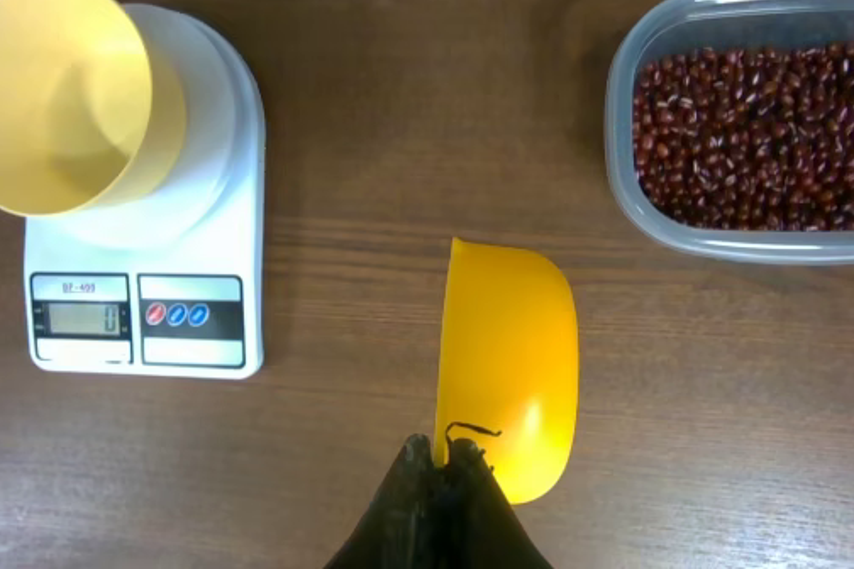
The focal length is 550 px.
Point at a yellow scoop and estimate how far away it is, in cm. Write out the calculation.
Position in the image: (509, 351)
Endpoints: (441, 367), (576, 377)
Apparent size = sqrt((576 - 441)^2 + (377 - 367)^2) = 135 px
Real size ≈ 2.8 cm
Distance = focal length * real size / apparent size = 550 * 2.8 / 135 = 11.4 cm
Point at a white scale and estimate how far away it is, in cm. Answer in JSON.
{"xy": [143, 266], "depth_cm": 32.8}
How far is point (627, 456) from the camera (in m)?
0.307
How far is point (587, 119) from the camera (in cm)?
31.9
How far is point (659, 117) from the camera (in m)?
0.263
